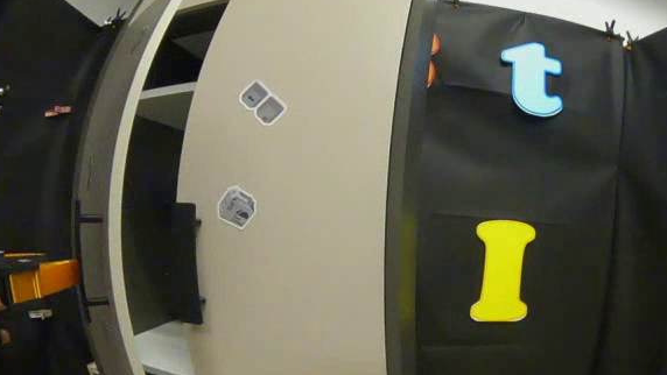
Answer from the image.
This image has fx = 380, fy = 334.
The real-world distance between the spot at pixel (215, 236) and the spot at pixel (342, 114) is approximately 20.7 centimeters.
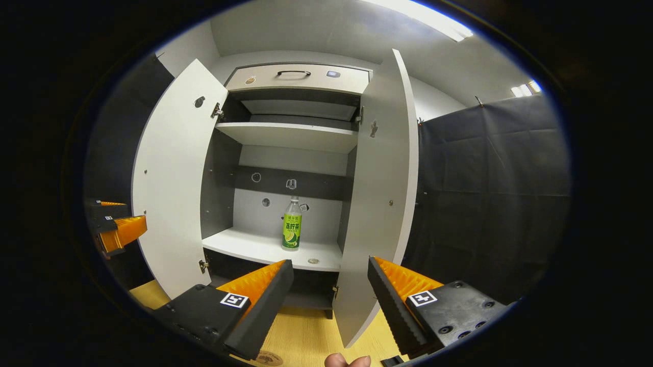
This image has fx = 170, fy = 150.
The real-world distance between the spot at pixel (188, 191) and the bottle at (292, 227) is approximately 34.7 centimeters.
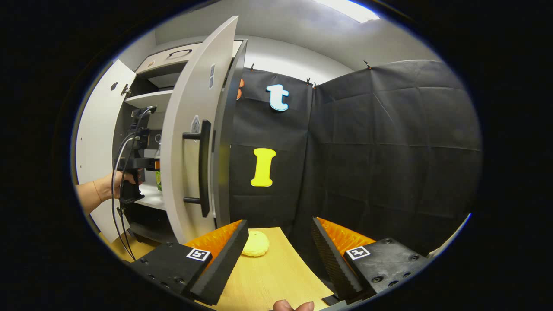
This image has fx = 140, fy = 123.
The real-world distance between the spot at pixel (383, 161) and the spot at pixel (271, 164) is approximately 77.0 centimeters.
